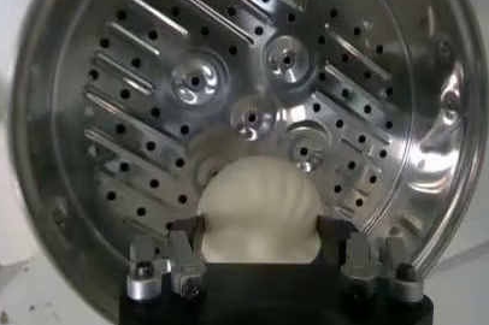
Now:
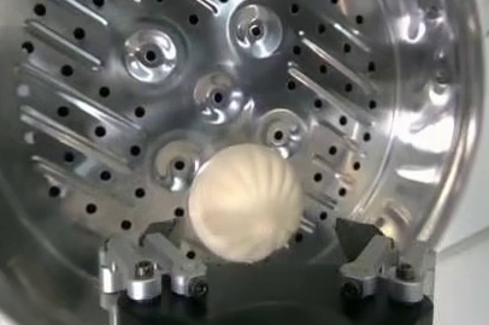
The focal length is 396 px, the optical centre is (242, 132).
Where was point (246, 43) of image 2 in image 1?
[278, 71]
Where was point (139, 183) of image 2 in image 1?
[182, 190]
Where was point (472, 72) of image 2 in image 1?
[478, 104]
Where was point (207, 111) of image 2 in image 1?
[243, 129]
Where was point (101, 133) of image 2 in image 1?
[152, 147]
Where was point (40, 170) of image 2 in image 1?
[100, 177]
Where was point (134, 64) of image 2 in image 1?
[181, 89]
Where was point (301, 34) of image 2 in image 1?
[327, 62]
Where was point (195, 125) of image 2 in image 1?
[232, 142]
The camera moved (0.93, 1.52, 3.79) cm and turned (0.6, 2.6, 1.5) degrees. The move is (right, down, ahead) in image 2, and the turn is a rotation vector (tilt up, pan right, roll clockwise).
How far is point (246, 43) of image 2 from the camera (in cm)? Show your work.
Same point in image 1: (278, 71)
Lens distortion: small
With the camera's turn undone = (278, 71) rotated by (-0.6, -2.6, -1.5) degrees = (258, 75)
Shift in y = 75 - 43 = 32 px
Pixels from centre = 75 - 132 = -57 px
Depth = (focal length × move down - pixels from centre × move ahead) / shift = (396 × 1.52 - (-57) × 3.79) / 32 = (601.92 - (-216.03)) / 32 = 817.95 / 32 = 25.6 cm
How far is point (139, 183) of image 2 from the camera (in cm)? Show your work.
Same point in image 1: (182, 190)
Lens distortion: small
With the camera's turn undone = (182, 190) rotated by (-0.6, -2.6, -1.5) degrees = (165, 197)
Shift in x = 165 - 139 = 26 px
Pixels from centre = 165 - 242 = -77 px
Depth = (focal length × move right - pixels from centre × move ahead) / shift = (396 × 0.93 - (-77) × 3.79) / 26 = (368.28 - (-291.83)) / 26 = 660.11 / 26 = 25.4 cm
